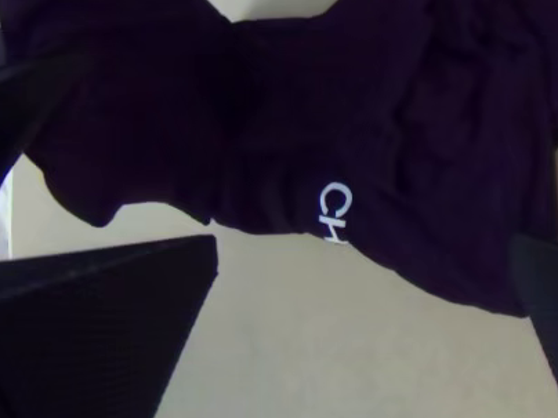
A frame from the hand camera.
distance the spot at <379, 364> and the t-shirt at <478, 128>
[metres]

around 0.206 metres

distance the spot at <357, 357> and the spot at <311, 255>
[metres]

around 0.095 metres

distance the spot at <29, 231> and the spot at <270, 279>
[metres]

around 0.499 metres

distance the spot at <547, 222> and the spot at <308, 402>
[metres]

around 0.265 metres

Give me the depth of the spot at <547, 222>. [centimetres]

around 27.8 centimetres

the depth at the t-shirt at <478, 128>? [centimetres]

around 29.8 centimetres

